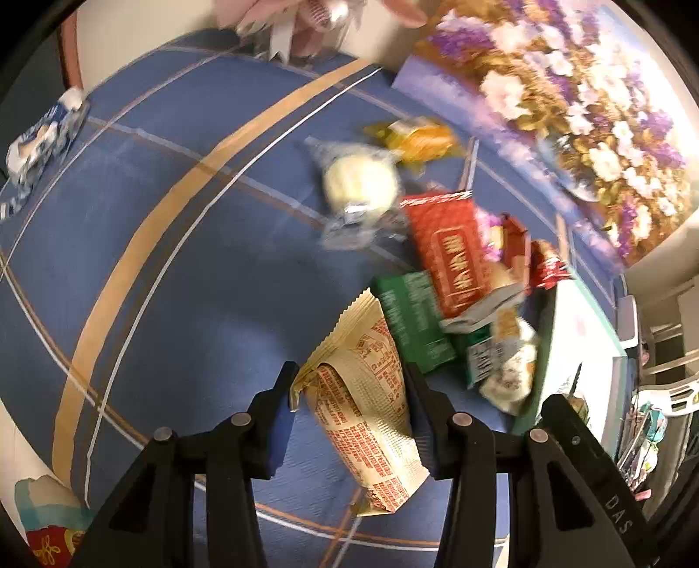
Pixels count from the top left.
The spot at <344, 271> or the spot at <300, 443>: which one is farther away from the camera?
spot at <344, 271>

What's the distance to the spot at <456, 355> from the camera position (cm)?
18.1

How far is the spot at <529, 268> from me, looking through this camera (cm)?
23.0

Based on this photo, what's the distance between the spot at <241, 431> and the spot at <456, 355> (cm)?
15.7

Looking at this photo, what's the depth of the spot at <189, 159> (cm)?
19.4

